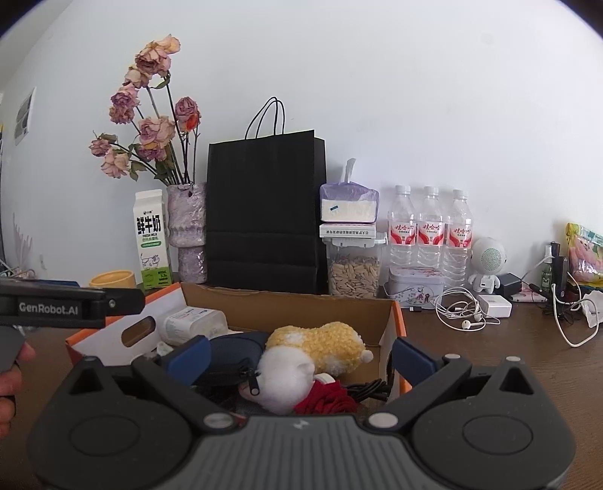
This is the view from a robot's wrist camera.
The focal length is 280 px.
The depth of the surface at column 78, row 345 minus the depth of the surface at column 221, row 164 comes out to -32.8 cm.
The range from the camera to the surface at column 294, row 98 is 56.6 cm.
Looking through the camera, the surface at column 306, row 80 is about 54.5 cm away.
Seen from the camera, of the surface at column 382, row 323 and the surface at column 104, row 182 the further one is the surface at column 104, row 182.
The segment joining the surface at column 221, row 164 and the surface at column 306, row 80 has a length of 28.5 cm.
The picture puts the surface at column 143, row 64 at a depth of 33.1 cm.
